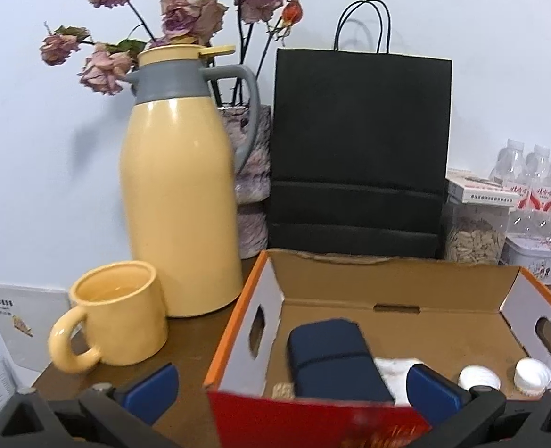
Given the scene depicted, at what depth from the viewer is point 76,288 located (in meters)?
0.322

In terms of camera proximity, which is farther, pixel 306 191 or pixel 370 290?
pixel 306 191

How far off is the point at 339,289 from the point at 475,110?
0.419m

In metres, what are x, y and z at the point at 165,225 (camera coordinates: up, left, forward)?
(0.001, 0.119, 0.367)

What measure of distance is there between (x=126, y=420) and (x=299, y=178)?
1.514ft

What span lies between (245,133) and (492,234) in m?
0.403

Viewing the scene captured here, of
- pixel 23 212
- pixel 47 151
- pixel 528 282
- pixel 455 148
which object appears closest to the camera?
pixel 528 282

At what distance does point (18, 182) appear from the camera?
2.320ft

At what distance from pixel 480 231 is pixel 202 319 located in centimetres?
42.1

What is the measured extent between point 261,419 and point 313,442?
4.0 centimetres

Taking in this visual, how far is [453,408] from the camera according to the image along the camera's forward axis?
0.288 ft

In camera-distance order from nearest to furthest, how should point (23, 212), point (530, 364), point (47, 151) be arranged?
point (530, 364), point (47, 151), point (23, 212)

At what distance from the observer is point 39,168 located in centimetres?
68.7

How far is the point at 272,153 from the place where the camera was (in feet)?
1.667

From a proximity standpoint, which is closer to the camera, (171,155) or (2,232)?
(171,155)

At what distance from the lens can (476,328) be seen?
35.7cm

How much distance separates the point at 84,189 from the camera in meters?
0.686

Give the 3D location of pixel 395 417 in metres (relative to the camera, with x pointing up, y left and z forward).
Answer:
(-0.115, -0.073, 0.179)

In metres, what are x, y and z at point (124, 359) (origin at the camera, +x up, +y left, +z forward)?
(-0.130, 0.156, 0.312)

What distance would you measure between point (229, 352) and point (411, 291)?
0.254 m

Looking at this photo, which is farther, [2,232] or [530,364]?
[2,232]

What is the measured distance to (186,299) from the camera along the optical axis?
390 mm

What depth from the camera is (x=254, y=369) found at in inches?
10.91
